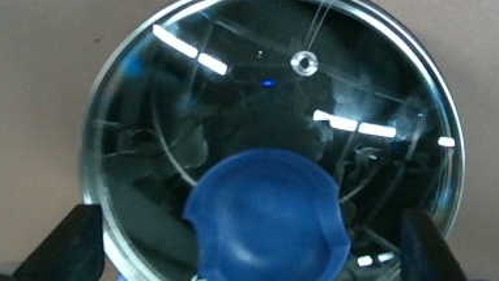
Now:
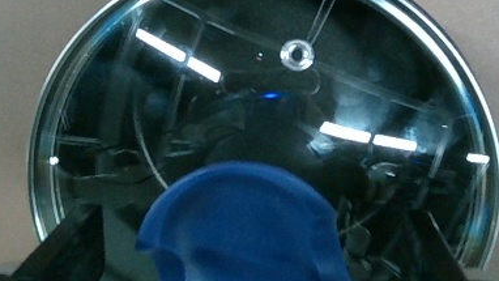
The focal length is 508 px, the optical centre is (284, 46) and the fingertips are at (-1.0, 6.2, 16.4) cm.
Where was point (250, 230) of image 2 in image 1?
[271, 202]
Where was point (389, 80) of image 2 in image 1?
[376, 78]
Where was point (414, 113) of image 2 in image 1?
[396, 107]
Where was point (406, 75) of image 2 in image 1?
[390, 73]
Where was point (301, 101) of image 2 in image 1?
[306, 98]
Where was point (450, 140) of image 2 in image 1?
[424, 128]
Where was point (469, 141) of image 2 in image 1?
[439, 129]
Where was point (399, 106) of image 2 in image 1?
[383, 100]
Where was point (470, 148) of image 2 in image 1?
[440, 134]
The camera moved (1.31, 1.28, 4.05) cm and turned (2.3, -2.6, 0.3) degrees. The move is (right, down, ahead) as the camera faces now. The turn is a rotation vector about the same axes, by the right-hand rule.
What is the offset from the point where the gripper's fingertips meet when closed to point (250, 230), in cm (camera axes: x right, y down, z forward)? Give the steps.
In image 1: (271, 202)
Lens distortion: small
Without the rotation = (271, 202) rotated by (-2.3, 2.6, -0.3) degrees = (295, 225)
Disparity in x = 295 - 250 = 45 px
Pixels from centre = 295 - 284 = 11 px
Depth = (focal length * move right - pixels from centre * move ahead) / disparity = (508 * 1.31 - 11 * 4.05) / 45 = (665.48 - 44.55) / 45 = 620.93 / 45 = 13.8 cm
Right of the camera = (x - centre x) * depth / focal length = (250 - 284) * 13.8 / 508 = -0.9 cm
Down from the camera = (y - centre y) * depth / focal length = (230 - 46) * 13.8 / 508 = 5.0 cm
Offset = (right, down, depth) - fingertips = (-0.9, 5.0, 13.8) - (-1.0, 6.2, 16.4) = (0.1, -1.2, -2.6) cm
If I closed now, would that point be between the fingertips? maybe
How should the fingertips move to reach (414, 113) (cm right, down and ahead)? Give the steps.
In image 1: (396, 107)
Lens distortion: small, but the parallax is too slight for a reliable depth
Estimated depth: about 19.5 cm
Right of the camera = (x - centre x) * depth / focal length = (414 - 284) * 19.5 / 508 = 5.0 cm
Down from the camera = (y - centre y) * depth / focal length = (113 - 46) * 19.5 / 508 = 2.6 cm
Offset = (right, down, depth) - fingertips = (5.0, 2.6, 19.5) - (-1.0, 6.2, 16.4) = (6.0, -3.6, 3.1) cm
If I closed now, would that point be between the fingertips? no
